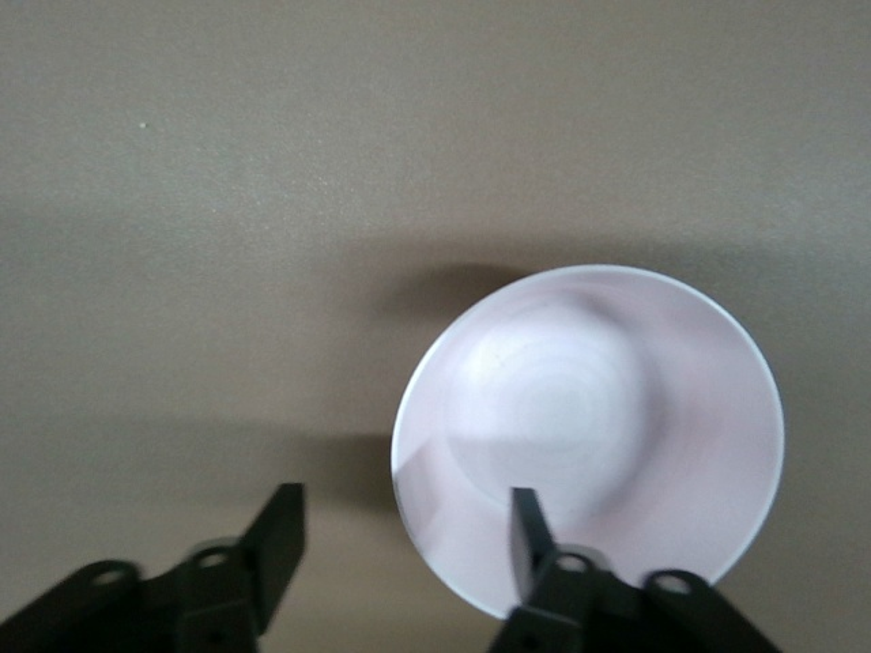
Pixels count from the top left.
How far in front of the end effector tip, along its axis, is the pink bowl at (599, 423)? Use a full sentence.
The forward offset of the pink bowl at (599, 423) from the gripper's fingertips along the approach axis is 3.7 cm.

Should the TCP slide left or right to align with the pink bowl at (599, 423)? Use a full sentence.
The pink bowl at (599, 423) lies to the gripper's right.

